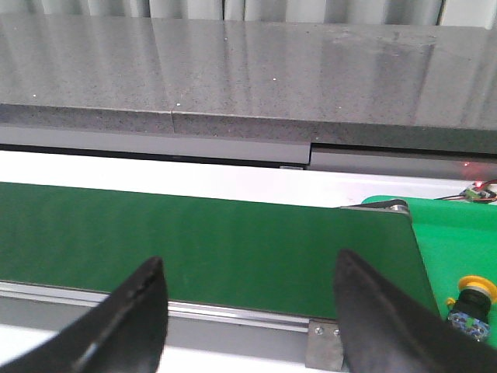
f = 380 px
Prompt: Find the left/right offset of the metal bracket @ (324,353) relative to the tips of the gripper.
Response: It's 2.6 in to the right.

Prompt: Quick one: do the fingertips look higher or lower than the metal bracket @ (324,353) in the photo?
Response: In the photo, the fingertips appear higher than the metal bracket @ (324,353).

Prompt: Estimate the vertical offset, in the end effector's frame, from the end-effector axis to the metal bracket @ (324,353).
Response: Nudge it 7.6 in down.

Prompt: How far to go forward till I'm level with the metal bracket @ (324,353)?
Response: Roughly 6.5 in ahead of the tips.

